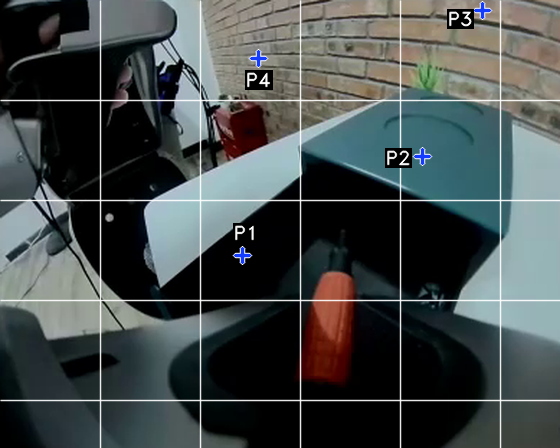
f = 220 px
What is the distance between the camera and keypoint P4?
35.5 inches.
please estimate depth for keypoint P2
4.9 inches.
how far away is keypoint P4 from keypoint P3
38.5 inches.
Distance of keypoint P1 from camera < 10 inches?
Yes.
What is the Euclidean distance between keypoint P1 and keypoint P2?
5.6 inches.
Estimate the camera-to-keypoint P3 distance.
6.6 inches.
